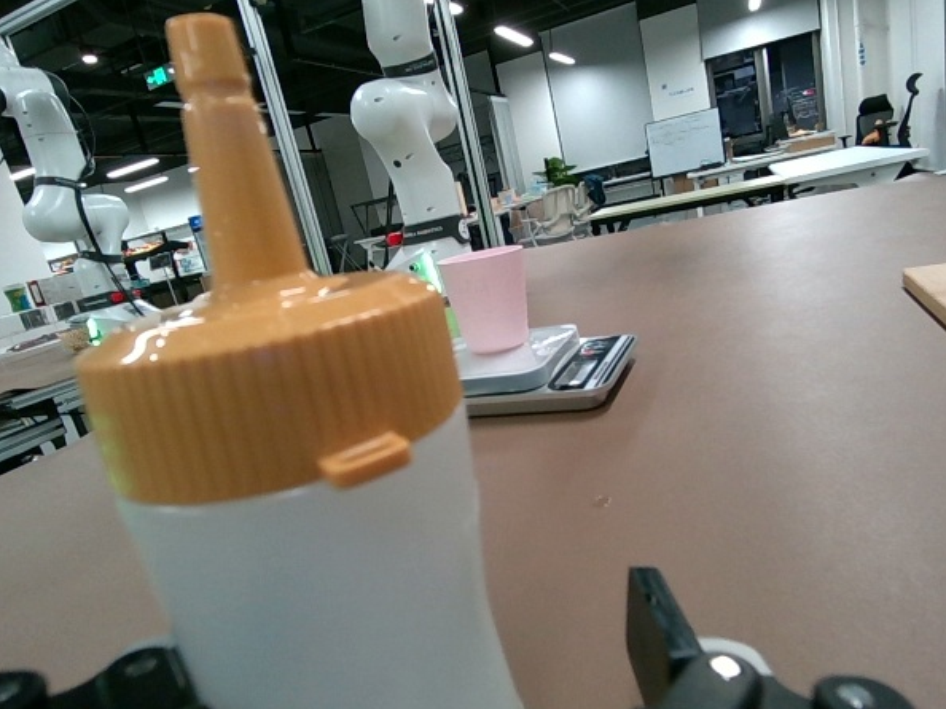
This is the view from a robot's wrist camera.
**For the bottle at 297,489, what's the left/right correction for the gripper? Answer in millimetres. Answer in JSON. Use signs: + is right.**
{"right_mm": -16}

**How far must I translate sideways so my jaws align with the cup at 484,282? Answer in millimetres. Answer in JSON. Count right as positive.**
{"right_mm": 1}

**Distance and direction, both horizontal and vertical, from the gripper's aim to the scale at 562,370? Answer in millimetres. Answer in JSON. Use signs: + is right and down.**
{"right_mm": 65, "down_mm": -9}

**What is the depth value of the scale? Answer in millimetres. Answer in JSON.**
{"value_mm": 504}

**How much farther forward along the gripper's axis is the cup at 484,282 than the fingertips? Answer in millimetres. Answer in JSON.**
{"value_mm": 359}

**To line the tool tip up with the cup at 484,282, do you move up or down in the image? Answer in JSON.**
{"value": "up"}

